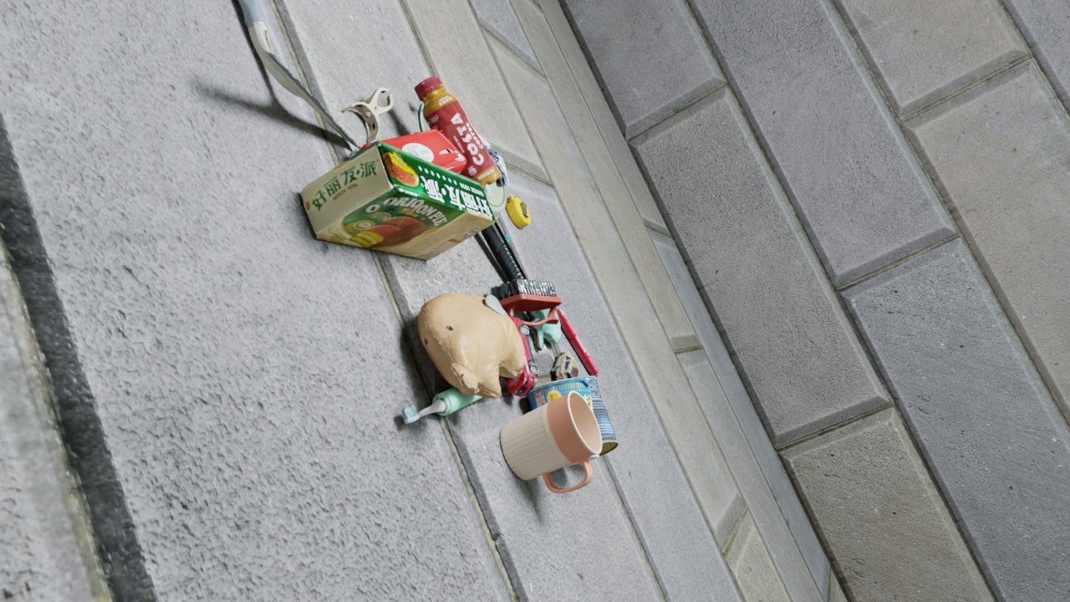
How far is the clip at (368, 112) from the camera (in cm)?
104.8
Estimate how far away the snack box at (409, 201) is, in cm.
90.3
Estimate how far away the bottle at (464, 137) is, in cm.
112.7
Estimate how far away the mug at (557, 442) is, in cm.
97.5
